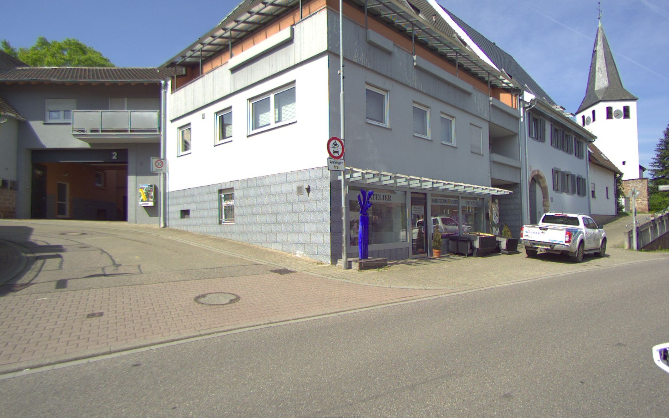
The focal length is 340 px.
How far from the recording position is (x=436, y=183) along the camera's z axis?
12.2 metres

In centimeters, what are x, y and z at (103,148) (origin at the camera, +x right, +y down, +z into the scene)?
(-1166, -303, 1711)

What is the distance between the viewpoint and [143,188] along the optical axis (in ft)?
54.1

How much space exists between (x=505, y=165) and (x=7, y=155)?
80.0 ft

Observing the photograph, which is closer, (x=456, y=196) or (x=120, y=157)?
(x=456, y=196)

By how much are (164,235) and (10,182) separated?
32.2ft

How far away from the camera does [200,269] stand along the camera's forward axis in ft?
25.8

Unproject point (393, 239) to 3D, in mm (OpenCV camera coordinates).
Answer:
(2058, 994, 12538)

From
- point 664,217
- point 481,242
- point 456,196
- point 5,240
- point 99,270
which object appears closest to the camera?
point 99,270

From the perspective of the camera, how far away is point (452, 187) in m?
14.1

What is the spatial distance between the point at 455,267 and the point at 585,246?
793 cm

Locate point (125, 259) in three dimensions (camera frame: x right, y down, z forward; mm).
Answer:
(-5212, 1138, 8470)

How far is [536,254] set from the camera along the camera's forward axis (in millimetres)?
13524

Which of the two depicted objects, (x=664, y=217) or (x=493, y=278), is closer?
(x=493, y=278)

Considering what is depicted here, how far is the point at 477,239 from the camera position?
13.2 m

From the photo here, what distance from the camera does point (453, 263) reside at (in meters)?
11.0

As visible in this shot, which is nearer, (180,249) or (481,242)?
(180,249)

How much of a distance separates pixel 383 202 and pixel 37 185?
56.8ft

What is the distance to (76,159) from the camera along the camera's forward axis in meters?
17.1

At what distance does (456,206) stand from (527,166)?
8135 mm

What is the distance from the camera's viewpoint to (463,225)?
52.7 ft

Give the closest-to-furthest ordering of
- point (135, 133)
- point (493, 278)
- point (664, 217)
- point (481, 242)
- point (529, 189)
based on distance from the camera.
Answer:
point (493, 278), point (481, 242), point (135, 133), point (529, 189), point (664, 217)

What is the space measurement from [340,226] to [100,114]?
44.4 feet
